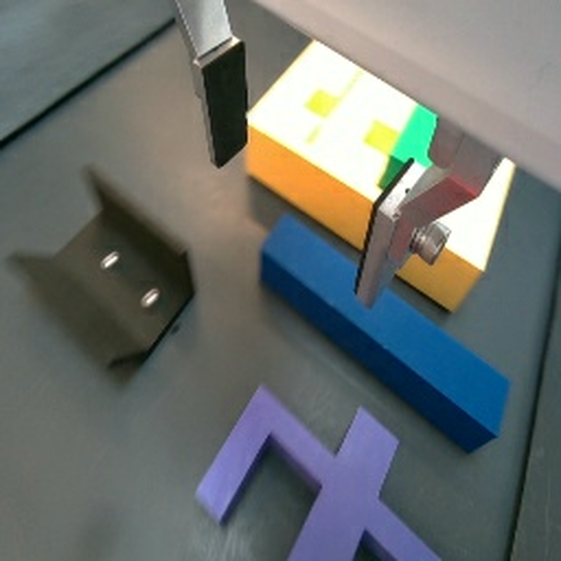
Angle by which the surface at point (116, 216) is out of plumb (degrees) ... 4
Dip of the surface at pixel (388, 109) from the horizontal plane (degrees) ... 4
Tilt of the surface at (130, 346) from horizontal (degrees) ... 51
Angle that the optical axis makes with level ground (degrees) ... 56
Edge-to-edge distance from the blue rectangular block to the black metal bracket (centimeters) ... 6
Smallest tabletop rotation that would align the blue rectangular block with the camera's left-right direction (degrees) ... 35
